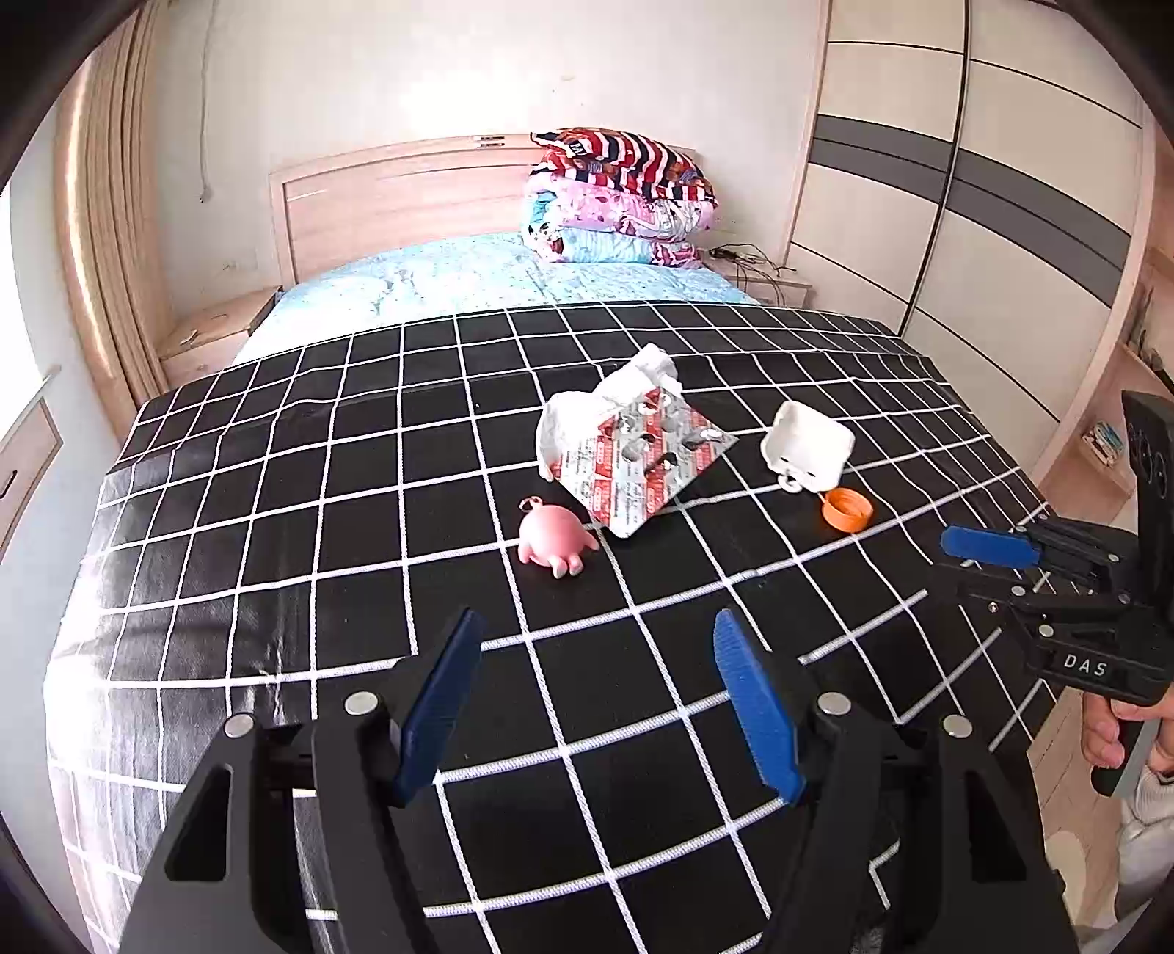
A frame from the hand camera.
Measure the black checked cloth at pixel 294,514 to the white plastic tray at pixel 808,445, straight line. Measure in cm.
32.1 cm

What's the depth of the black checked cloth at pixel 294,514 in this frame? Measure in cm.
20.7 cm

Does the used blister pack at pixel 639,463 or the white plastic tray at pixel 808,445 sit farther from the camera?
The white plastic tray

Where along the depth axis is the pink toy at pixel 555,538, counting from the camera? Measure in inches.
7.6 in

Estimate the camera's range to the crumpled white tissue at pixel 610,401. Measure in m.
0.260 m

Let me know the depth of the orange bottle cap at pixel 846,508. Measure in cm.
24.0 cm

